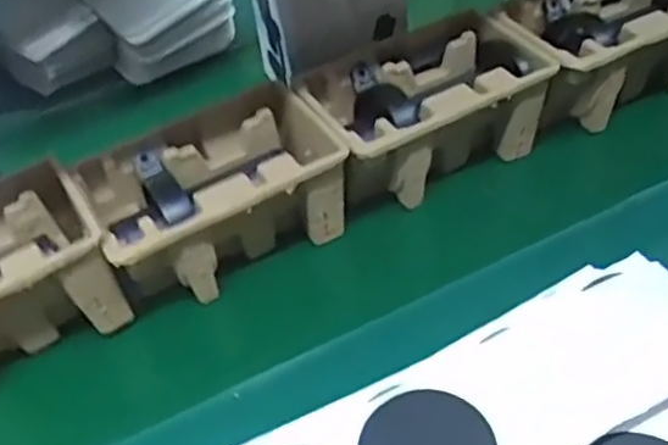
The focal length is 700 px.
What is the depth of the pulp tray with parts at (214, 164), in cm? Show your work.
Endpoints: (103, 250), (348, 146)
Physical span ≈ 25.3 cm
Span in pixels = √((348 - 103)² + (250 - 146)²) = 266 px
Distance = focal length · physical span / span in pixels = 700 · 25.3 / 266 = 66.6 cm
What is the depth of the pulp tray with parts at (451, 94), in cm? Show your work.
Endpoints: (345, 166), (559, 64)
Physical span ≈ 24.3 cm
Span in pixels = √((559 - 345)² + (166 - 64)²) = 237 px
Distance = focal length · physical span / span in pixels = 700 · 24.3 / 237 = 71.8 cm
